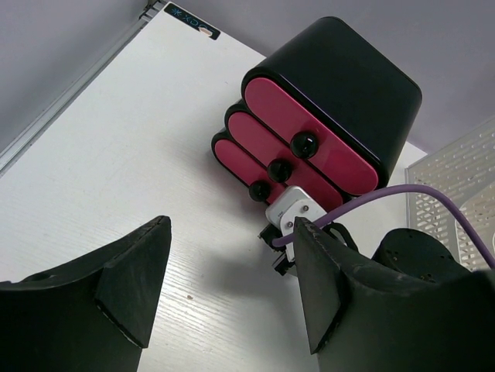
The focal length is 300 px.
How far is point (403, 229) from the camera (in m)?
0.26
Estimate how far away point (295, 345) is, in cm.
37.9
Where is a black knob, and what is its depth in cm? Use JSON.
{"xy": [305, 142], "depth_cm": 31.6}
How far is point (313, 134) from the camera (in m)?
0.32
